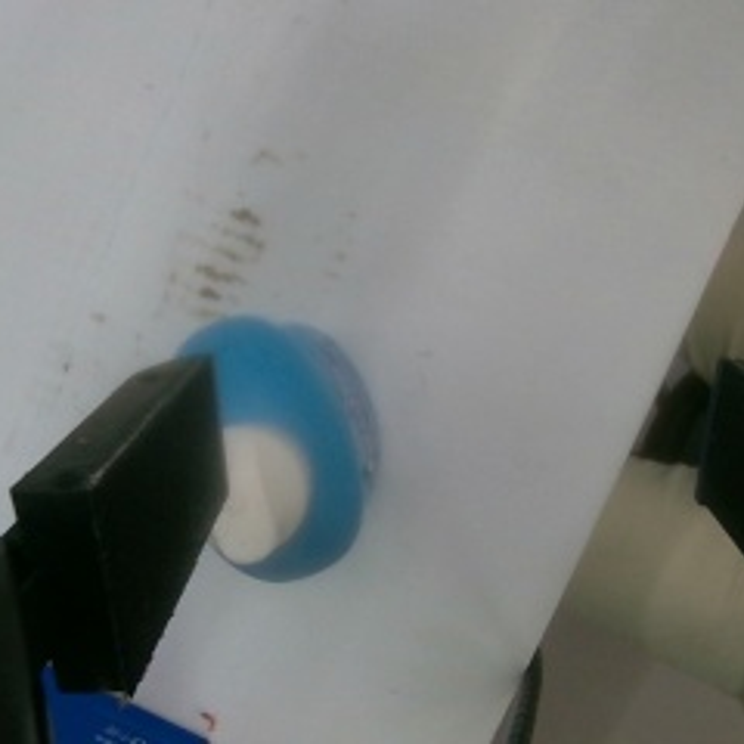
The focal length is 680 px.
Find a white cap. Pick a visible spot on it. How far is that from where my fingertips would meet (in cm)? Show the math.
Where the fingertips would meet: pixel (454, 417), depth: about 11.4 cm
White cap: pixel (261, 516), depth: about 16.3 cm
Ahead = object depth - fingertip depth = 16.3 - 11.4 = 4.9 cm
Right of the fingertips: about -4.2 cm
Down from the fingertips: about 2.7 cm
Distance = sqrt(ahead^2 + right^2 + down^2) = sqrt(4.9^2 + (-4.2)^2 + 2.7^2) = 7.0 cm
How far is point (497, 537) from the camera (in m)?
0.36
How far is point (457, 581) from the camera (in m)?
0.36
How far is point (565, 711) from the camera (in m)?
1.01
